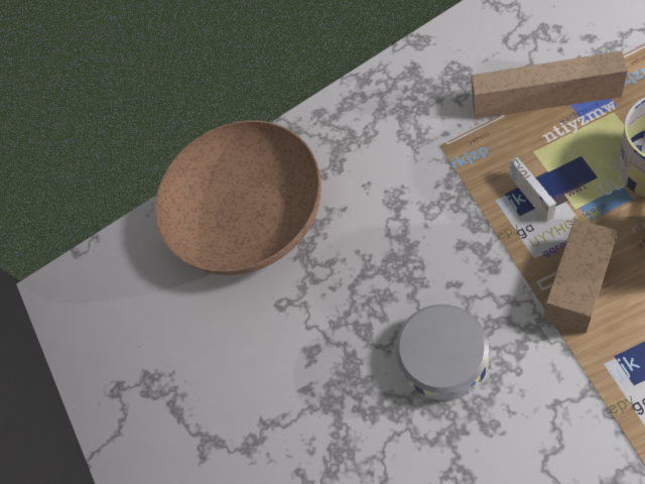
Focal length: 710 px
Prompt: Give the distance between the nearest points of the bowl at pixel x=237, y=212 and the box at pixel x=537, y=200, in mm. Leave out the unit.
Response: 194

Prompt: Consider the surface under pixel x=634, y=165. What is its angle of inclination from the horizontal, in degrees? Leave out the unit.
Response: 86

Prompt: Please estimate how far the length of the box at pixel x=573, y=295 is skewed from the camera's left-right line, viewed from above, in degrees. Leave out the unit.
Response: 66

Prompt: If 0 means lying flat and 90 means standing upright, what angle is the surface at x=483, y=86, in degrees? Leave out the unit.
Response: 0

